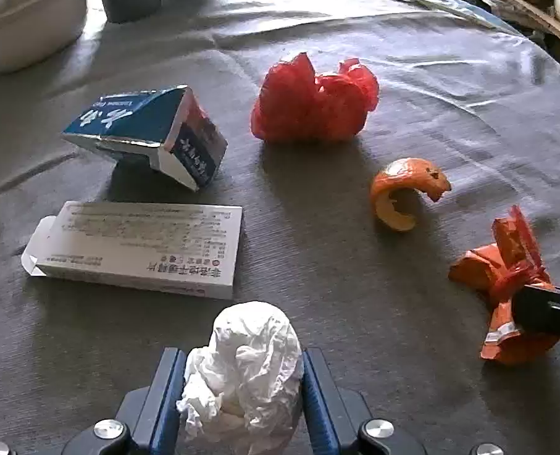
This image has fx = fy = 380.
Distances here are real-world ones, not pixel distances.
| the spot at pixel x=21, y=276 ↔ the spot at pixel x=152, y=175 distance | 4 inches |
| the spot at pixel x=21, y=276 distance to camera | 7 inches |
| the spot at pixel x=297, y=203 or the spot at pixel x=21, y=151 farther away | the spot at pixel x=21, y=151 |
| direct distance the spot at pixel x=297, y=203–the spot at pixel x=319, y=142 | 2 inches |
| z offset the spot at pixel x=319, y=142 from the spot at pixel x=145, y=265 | 3 inches |
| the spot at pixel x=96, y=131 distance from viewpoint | 7 inches |
